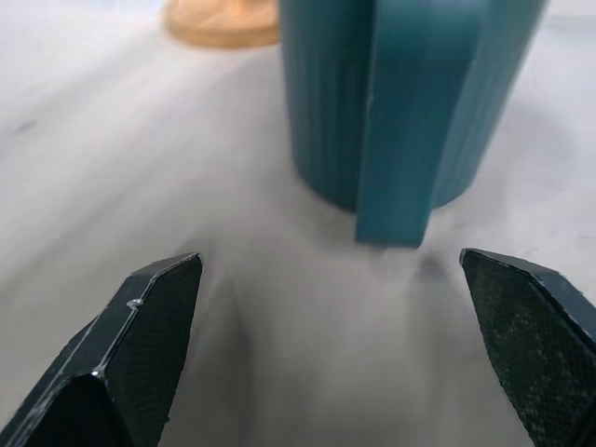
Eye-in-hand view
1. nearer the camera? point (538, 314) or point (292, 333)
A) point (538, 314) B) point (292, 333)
A) point (538, 314)
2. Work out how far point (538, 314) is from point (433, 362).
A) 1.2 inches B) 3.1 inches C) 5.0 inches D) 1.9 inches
A) 1.2 inches
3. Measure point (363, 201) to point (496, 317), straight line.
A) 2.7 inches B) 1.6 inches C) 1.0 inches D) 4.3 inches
B) 1.6 inches
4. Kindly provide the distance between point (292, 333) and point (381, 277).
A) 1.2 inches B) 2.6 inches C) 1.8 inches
A) 1.2 inches
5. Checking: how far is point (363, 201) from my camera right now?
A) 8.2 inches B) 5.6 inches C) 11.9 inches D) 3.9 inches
D) 3.9 inches
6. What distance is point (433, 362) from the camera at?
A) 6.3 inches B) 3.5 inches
B) 3.5 inches
